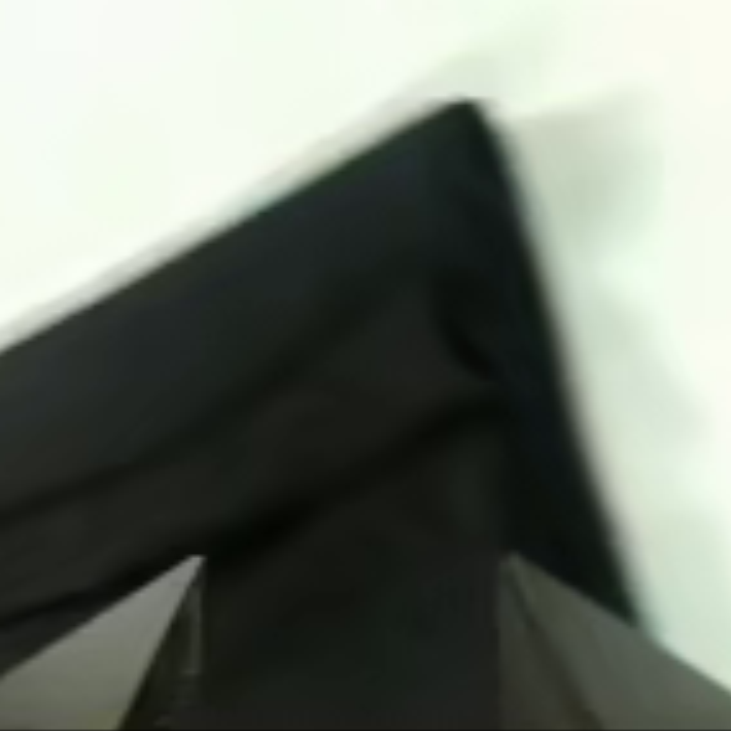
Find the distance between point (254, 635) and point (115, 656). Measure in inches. ~7.4 in
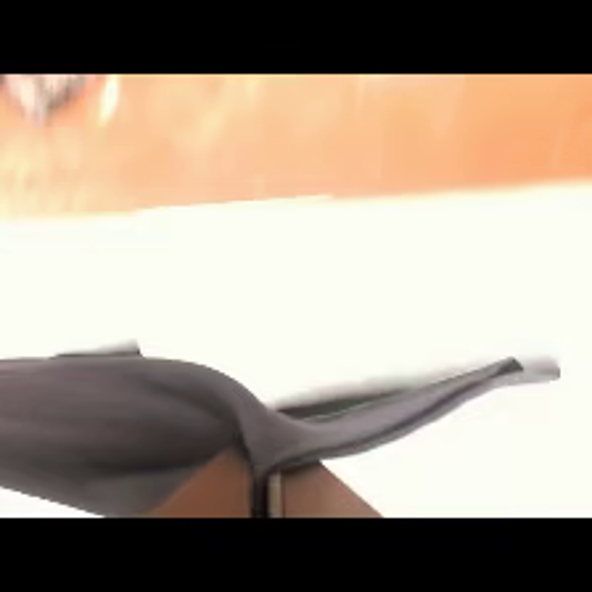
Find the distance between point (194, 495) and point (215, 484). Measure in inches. ~0.4 in
